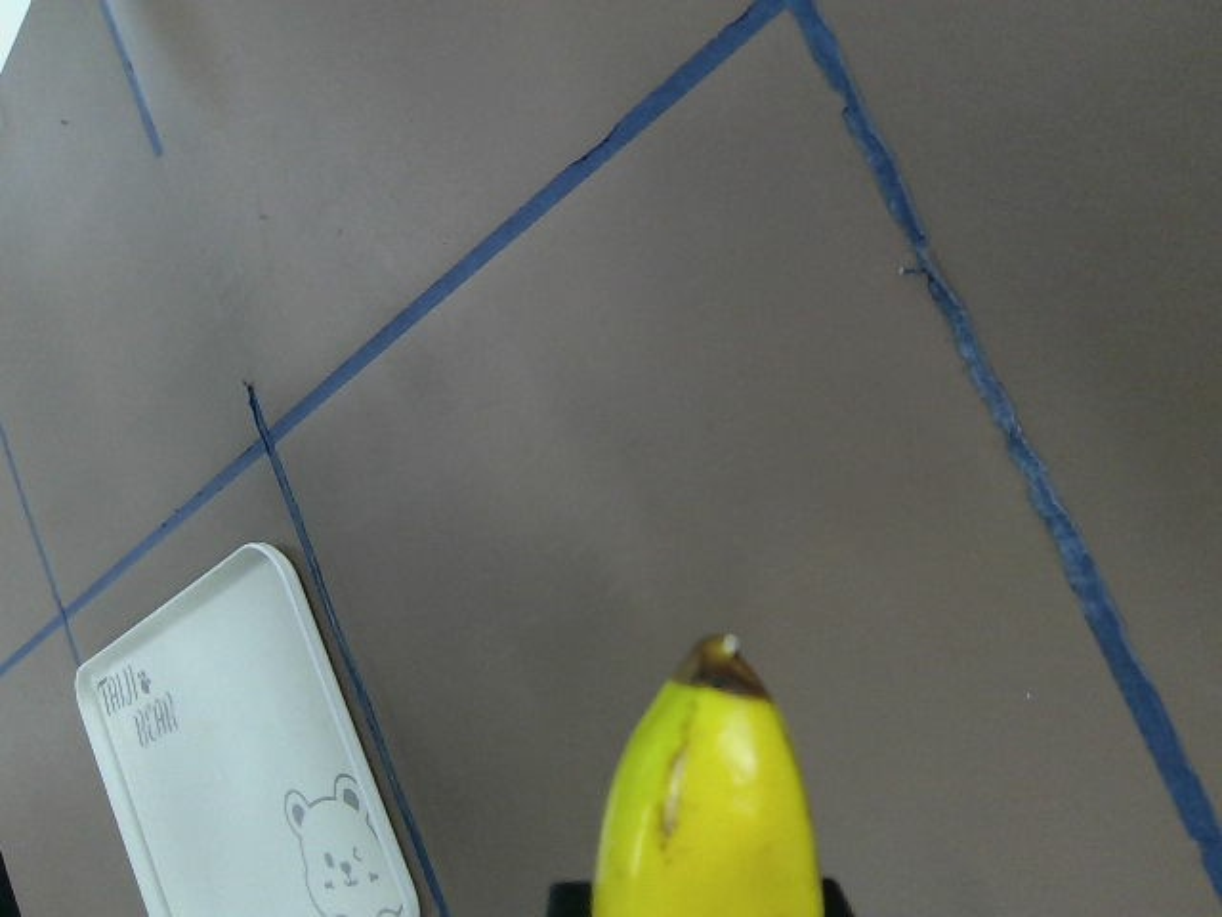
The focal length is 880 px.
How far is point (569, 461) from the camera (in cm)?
40.4
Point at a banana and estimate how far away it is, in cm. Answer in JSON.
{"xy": [707, 820], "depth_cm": 12.3}
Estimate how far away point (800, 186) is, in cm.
31.8
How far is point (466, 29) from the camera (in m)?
0.403
